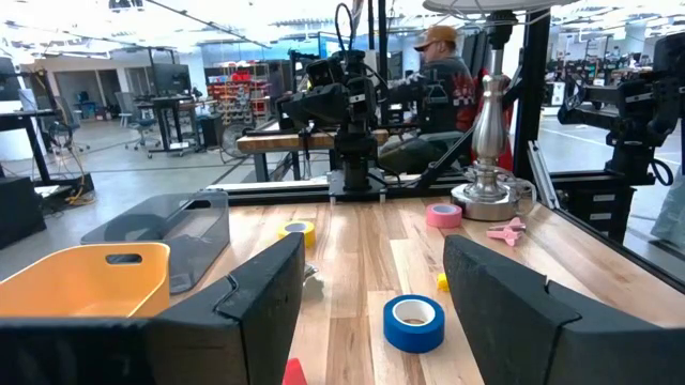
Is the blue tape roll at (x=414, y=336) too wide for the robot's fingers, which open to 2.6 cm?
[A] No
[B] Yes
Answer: B
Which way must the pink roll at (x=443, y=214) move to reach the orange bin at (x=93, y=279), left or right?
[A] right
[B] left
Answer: B
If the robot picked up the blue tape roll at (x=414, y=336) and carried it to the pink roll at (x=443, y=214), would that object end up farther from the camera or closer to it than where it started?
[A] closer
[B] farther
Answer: B
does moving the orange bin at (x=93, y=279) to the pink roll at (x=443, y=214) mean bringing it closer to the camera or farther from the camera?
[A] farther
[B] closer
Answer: A
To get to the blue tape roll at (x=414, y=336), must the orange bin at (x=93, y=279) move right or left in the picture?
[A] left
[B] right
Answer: B
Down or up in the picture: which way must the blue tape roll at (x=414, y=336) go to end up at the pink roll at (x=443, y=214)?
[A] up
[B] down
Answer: A
